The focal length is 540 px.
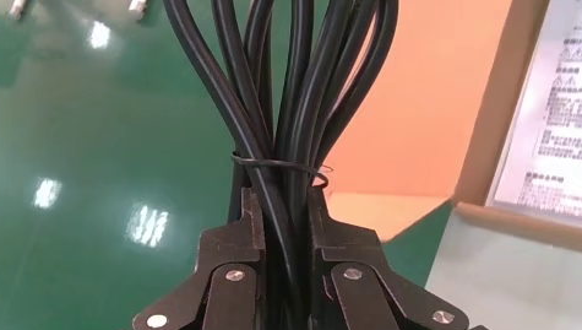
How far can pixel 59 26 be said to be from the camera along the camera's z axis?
2.33 m

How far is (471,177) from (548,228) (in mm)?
67

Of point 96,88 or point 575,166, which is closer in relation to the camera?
point 575,166

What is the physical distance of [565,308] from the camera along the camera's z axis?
1.228 ft

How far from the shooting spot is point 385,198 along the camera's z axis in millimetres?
487

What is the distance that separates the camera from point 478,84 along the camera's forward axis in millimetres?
437

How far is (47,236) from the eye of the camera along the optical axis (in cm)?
189.3

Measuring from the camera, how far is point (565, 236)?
0.39m

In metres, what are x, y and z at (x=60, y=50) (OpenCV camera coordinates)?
(-0.994, -0.491, 2.259)

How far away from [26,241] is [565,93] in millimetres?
1965

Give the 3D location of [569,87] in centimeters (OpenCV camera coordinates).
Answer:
(20.8, -5.7, 42.1)

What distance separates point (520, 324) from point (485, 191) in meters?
0.11

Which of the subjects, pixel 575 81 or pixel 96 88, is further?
pixel 96 88

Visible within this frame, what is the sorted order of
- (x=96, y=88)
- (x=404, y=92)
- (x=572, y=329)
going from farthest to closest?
(x=96, y=88) > (x=404, y=92) > (x=572, y=329)

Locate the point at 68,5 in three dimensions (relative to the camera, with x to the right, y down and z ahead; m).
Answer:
(-0.994, -0.708, 2.346)

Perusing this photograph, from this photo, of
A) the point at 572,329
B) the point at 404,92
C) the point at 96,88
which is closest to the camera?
the point at 572,329

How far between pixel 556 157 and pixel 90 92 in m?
1.95

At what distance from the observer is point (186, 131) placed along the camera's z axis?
1.76m

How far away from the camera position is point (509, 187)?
423mm

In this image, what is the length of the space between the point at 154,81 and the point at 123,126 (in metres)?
0.20

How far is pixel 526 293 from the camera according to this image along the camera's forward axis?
389 mm

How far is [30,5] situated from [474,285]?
104.52 inches
